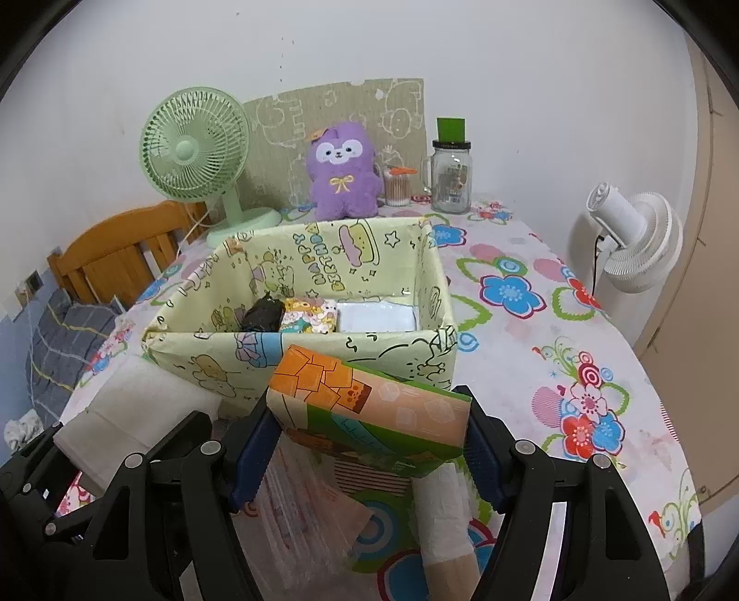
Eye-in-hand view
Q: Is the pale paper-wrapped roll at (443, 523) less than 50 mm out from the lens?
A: no
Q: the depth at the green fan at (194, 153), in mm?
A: 350 mm
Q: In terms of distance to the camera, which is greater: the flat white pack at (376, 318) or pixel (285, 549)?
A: the flat white pack at (376, 318)
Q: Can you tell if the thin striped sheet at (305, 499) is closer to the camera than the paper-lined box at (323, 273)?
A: yes
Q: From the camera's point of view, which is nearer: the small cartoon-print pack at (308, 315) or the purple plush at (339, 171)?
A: the small cartoon-print pack
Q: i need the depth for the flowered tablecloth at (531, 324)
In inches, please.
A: 10.4 in
